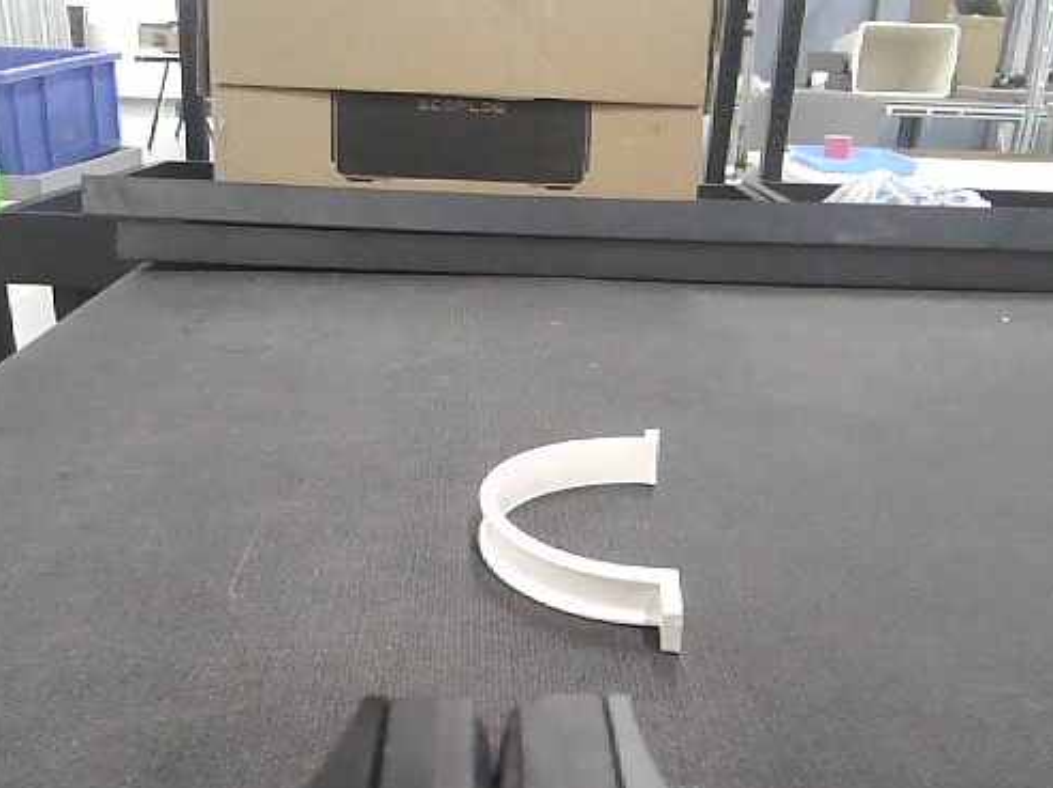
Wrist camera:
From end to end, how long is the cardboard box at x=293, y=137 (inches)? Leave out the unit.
18.4
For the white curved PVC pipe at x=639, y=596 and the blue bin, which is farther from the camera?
blue bin
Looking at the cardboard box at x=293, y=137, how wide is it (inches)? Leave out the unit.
3.4
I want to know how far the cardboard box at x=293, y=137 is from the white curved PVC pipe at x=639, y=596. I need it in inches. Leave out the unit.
28.7
